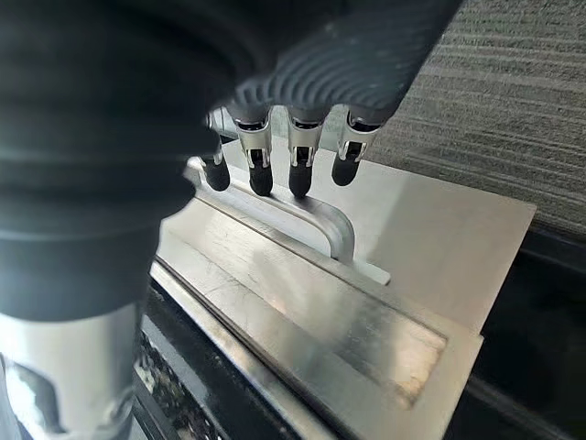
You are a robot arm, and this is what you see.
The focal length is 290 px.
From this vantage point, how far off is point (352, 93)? I'd estimate 77 mm.
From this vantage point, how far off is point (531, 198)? I'd estimate 516 mm.
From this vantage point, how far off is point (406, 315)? I'd estimate 109 mm.
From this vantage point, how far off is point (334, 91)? I'd estimate 74 mm.
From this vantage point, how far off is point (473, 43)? I'd estimate 483 mm.
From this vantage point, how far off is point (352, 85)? I'd estimate 72 mm.
